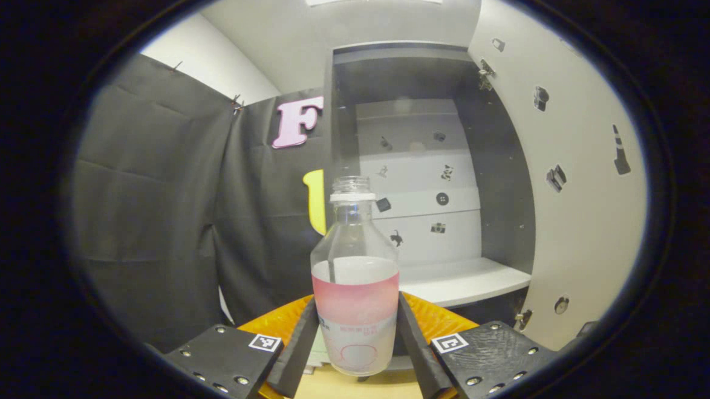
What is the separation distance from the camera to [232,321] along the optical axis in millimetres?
712

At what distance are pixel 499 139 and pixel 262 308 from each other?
120.2cm

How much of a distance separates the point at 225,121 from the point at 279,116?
1.262 ft

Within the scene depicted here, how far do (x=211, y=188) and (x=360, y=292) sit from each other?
3.381 ft

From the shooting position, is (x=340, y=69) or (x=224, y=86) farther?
(x=224, y=86)

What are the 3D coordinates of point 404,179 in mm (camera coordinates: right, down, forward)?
(153, -72, 583)

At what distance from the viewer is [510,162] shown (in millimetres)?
325

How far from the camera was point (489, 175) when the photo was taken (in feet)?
1.433

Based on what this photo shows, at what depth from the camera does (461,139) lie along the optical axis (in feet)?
1.841

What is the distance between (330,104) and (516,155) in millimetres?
402

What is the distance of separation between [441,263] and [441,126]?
51.5 cm

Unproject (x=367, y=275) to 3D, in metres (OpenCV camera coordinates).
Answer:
(0.007, 0.049, 0.102)

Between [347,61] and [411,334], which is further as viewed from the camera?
[347,61]

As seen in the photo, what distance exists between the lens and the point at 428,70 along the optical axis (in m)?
0.400

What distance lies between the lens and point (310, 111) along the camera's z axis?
0.897 meters

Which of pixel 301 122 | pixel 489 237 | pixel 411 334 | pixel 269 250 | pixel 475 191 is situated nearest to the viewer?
pixel 411 334

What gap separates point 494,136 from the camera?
37.1cm

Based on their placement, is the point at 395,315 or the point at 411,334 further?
the point at 395,315

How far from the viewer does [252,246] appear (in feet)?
2.531

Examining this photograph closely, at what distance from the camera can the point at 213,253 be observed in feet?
2.431

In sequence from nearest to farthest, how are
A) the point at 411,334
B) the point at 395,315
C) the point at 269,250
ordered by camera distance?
the point at 411,334 → the point at 395,315 → the point at 269,250

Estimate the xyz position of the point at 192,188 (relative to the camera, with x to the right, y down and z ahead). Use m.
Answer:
(-0.787, -0.058, 0.685)

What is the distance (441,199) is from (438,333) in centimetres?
52.8
